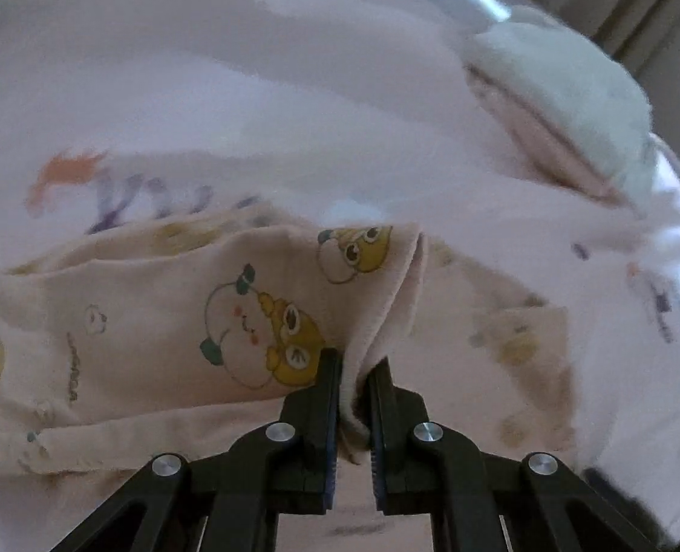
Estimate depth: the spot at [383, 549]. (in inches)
6.1 in

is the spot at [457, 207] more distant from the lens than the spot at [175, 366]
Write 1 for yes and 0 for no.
1

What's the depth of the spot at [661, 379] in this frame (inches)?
11.6 in

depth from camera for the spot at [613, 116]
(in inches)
12.4 in

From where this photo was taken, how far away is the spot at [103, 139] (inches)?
8.9 in

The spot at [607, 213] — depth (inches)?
14.5 in

